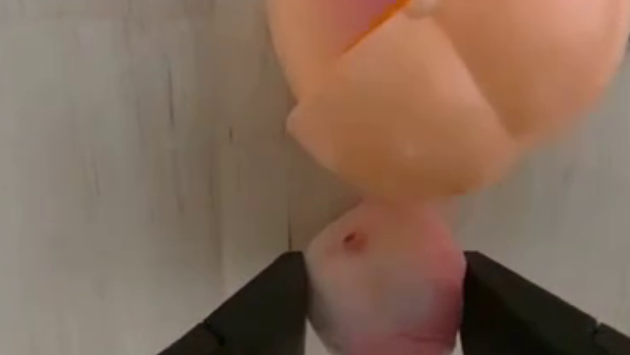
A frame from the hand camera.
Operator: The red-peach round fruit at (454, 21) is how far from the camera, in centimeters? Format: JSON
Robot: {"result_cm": 6.5}
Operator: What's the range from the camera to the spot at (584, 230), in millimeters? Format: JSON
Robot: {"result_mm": 121}
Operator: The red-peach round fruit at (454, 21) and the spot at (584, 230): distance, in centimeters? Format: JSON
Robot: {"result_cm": 7.7}
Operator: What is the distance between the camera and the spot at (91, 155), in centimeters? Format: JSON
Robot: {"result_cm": 11.0}
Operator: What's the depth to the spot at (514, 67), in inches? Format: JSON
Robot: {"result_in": 2.7}
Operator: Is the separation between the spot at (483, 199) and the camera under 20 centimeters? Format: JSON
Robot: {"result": true}
